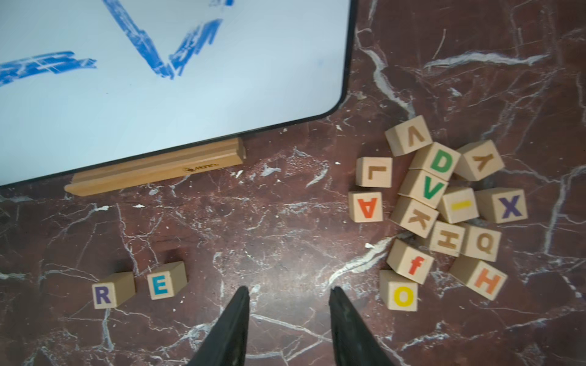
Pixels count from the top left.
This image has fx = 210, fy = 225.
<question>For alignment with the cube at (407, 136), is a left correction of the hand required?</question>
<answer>No.</answer>
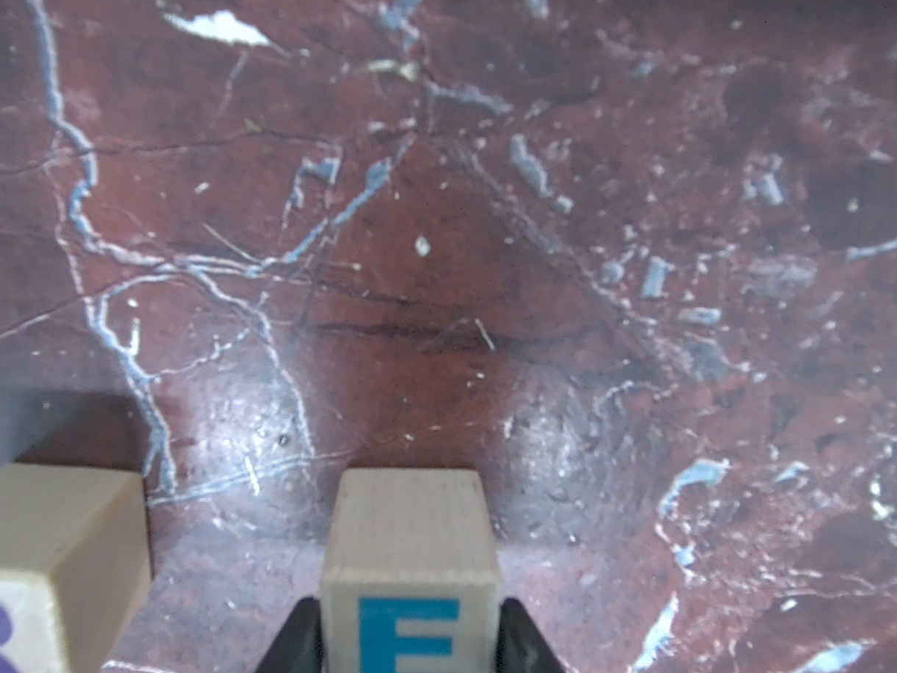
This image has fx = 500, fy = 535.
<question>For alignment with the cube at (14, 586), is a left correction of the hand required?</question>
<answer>Yes.</answer>
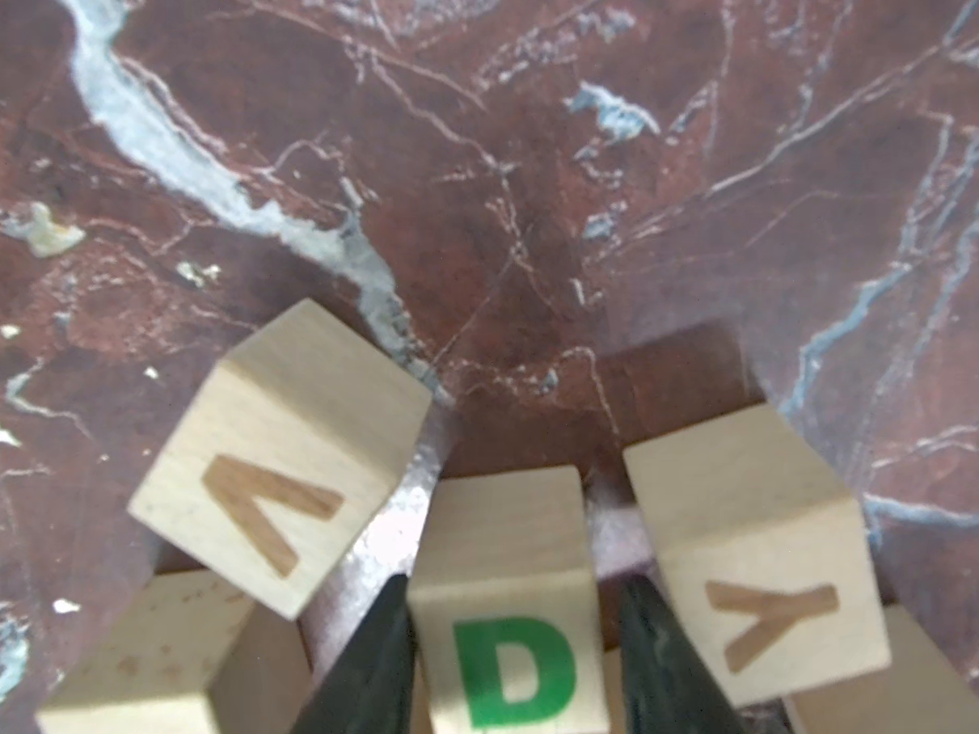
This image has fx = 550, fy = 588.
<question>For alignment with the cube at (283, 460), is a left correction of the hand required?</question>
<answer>Yes.</answer>
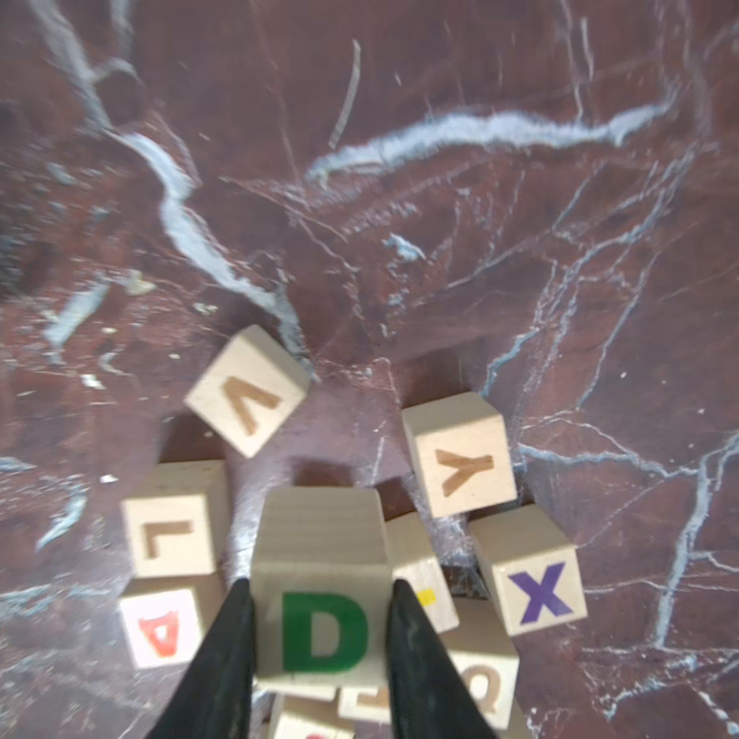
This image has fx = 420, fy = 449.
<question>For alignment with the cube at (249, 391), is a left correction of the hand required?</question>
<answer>Yes.</answer>
